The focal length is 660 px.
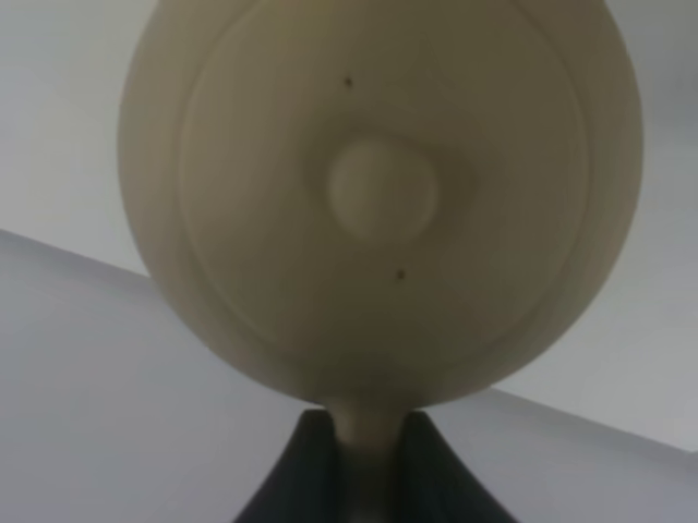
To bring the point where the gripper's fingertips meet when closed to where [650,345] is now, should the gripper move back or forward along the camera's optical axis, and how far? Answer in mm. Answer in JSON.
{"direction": "forward", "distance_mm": 157}

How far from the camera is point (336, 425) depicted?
11.0 centimetres

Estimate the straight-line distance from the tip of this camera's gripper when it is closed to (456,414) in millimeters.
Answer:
217

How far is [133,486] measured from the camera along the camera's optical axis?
0.319 meters

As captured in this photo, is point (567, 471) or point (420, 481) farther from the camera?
point (567, 471)

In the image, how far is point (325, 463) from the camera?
0.097 m

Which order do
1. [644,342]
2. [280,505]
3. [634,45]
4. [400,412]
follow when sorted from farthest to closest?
[644,342]
[634,45]
[400,412]
[280,505]

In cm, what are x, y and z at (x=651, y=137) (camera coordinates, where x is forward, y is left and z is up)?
(23.2, -10.3, 4.5)

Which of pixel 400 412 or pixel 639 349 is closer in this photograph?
pixel 400 412

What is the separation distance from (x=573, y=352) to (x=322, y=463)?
221 mm

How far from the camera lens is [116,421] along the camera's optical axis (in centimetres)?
31.9

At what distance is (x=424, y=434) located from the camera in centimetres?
10.7

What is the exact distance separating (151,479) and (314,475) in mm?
254

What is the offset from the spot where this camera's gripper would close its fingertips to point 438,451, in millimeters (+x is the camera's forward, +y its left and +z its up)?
(-23, -9, 2)

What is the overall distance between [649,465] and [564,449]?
0.144ft

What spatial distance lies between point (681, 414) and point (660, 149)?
14.0 cm

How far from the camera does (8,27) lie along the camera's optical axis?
237mm

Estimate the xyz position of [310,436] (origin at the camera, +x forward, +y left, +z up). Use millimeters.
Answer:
(107, 7, -27)

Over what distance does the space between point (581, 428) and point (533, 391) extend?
3.3cm

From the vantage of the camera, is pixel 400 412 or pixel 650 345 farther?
pixel 650 345

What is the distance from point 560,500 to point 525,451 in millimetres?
30

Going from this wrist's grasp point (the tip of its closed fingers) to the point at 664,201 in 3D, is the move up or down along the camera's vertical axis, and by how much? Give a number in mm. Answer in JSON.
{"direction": "up", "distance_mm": 55}

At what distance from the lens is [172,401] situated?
323mm

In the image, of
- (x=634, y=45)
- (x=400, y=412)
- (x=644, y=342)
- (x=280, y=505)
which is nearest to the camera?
(x=280, y=505)

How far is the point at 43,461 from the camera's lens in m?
0.314

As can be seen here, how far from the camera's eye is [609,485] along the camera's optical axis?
1.090 ft

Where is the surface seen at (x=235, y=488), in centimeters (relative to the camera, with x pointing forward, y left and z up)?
(32.1, 5.8, -10.7)
